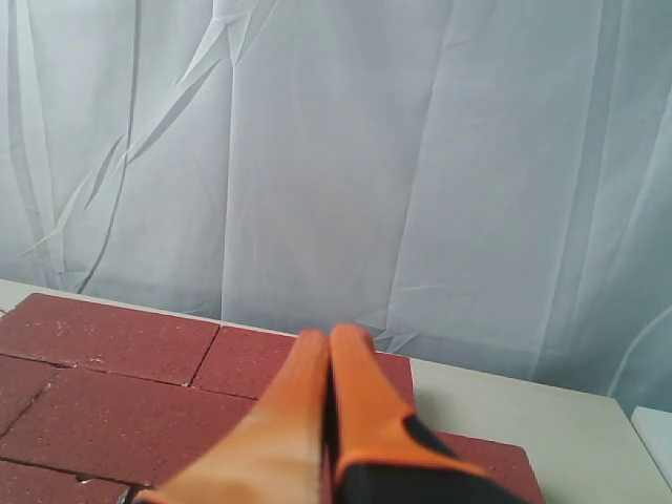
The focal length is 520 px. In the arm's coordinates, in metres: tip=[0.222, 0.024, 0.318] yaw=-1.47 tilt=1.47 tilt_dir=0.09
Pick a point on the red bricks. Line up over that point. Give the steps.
Red bricks: pixel (116, 404)
Going straight down, the gripper lands: below the picture
Error right in the picture ≈ -0.165 m
Error up in the picture ≈ 0.279 m
Picture right, in the arm's axes = (cos(yaw), sin(yaw)) = (cos(-1.47), sin(-1.47)) = (0.101, -0.995)
Picture up, in the arm's axes = (-sin(yaw), cos(yaw)) = (0.995, 0.101)
Move = error right · picture right + error up · picture up = -0.165 · (0.101, -0.995) + 0.279 · (0.995, 0.101) = (0.261, 0.192) m
Target = tip + move = (0.222, 0.024) + (0.261, 0.192) = (0.483, 0.216) m
Distance to move = √(0.261² + 0.192²) = 0.324 m
Lined up already (within 0.02 m)? 0.324 ≥ 0.02, so no
